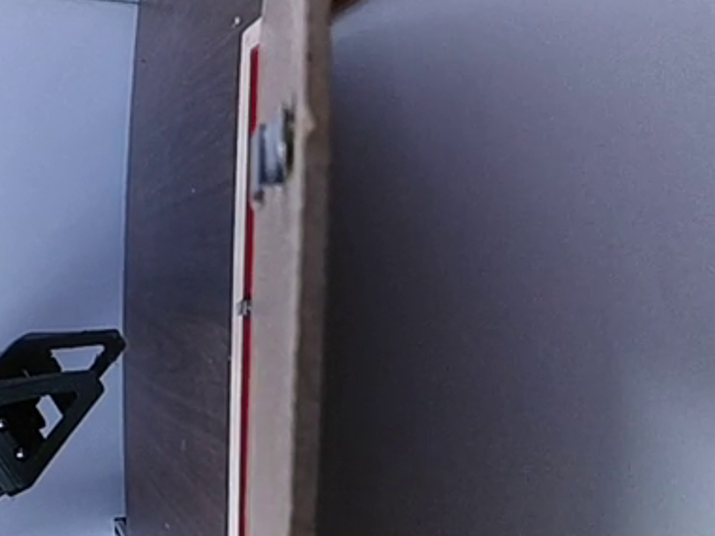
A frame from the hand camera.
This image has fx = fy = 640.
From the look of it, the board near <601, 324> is 16.8 centimetres from the camera.
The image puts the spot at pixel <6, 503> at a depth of 68.9 centimetres.
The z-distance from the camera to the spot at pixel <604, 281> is 16.7 centimetres.
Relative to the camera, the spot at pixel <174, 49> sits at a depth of 57.0 centimetres.
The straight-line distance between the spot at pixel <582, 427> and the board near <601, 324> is 3.0 centimetres.
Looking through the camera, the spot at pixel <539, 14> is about 18.5 centimetres away.
